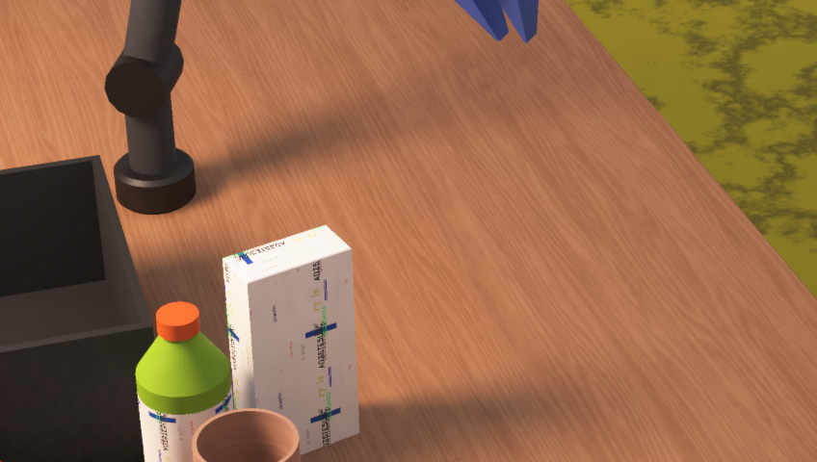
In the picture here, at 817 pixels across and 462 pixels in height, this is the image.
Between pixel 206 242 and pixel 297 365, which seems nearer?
pixel 297 365

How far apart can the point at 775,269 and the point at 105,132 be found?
65.2cm

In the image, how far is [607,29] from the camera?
4.062 m

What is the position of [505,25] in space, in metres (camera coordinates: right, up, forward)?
(0.081, 0.172, 1.786)

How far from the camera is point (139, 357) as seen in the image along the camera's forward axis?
1548mm

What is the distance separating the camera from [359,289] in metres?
1.790

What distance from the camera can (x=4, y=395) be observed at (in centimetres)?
153.3

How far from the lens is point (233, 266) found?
4.969 feet

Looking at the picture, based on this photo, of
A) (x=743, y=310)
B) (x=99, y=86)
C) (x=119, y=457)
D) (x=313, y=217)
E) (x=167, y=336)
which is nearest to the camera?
(x=167, y=336)

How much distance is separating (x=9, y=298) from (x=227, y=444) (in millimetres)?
360

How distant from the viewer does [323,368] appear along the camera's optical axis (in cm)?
157.1

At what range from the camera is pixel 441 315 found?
1.754m

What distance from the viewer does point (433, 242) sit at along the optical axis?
185.0 centimetres

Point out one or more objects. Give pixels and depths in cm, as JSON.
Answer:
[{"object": "box", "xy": [296, 334], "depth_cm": 154.2}]

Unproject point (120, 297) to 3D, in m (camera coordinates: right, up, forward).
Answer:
(-0.227, -0.053, 1.680)

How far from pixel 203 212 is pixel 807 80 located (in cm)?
218.5

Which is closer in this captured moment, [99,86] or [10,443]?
[10,443]

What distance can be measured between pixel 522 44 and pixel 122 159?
0.466 meters
